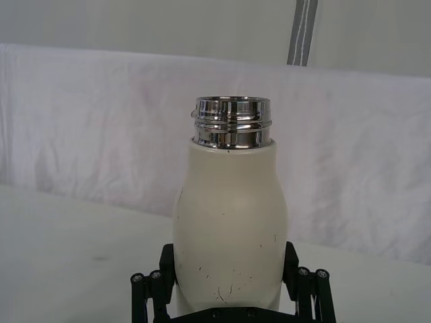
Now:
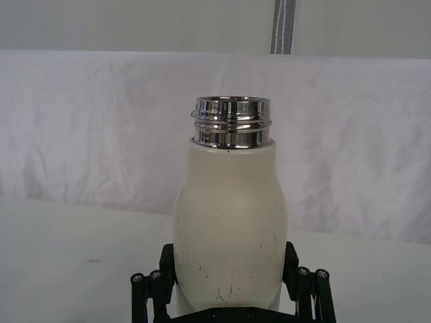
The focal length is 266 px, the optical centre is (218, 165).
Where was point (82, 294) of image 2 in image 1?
[86, 291]
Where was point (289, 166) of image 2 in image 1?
[299, 177]
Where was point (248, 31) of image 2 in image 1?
[266, 41]
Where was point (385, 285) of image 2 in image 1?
[392, 306]
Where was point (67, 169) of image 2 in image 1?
[78, 166]
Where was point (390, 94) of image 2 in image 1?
[407, 112]
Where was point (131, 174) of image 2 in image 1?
[141, 175]
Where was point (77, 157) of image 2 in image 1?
[88, 154]
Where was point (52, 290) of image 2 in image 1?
[56, 284]
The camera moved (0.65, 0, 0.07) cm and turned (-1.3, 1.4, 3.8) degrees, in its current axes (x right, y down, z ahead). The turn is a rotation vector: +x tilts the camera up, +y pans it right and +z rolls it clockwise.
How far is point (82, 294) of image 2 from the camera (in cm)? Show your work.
In image 1: (86, 291)
Lens distortion: small
Without the rotation = (86, 291) rotated by (1.3, -1.4, -3.8) degrees = (88, 294)
Parallax in x = 88 − 82 = 6 px, too small to triangulate
Depth by eye ≈ 30.6 cm
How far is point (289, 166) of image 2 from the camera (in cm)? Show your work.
In image 1: (299, 177)
Lens distortion: small
Without the rotation = (299, 177) rotated by (1.3, -1.4, -3.8) degrees = (292, 166)
Parallax in x = 292 − 289 = 3 px, too small to triangulate
Depth by eye ≈ 51.3 cm
